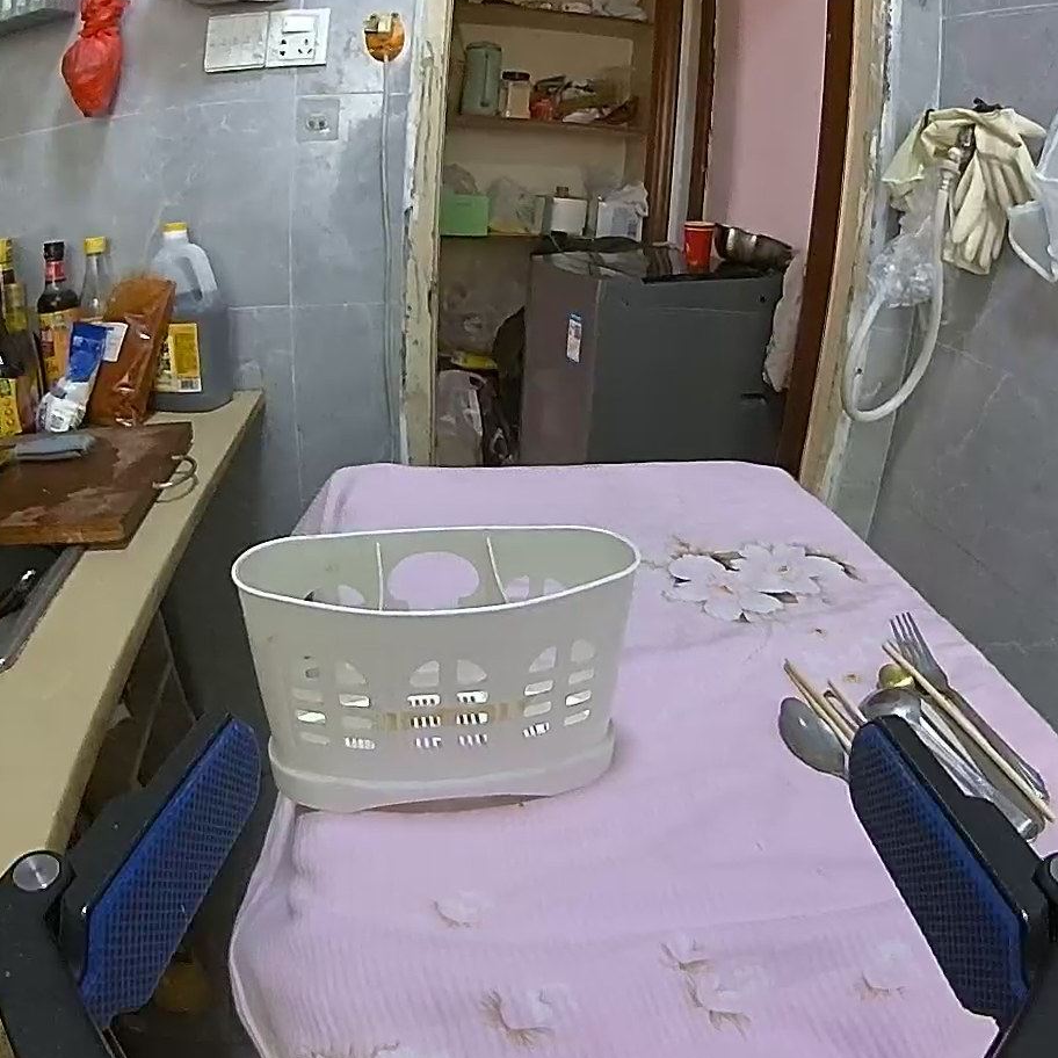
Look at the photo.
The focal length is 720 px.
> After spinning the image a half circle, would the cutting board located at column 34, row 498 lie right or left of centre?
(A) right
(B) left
A
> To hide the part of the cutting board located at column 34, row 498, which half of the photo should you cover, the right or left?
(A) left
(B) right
A
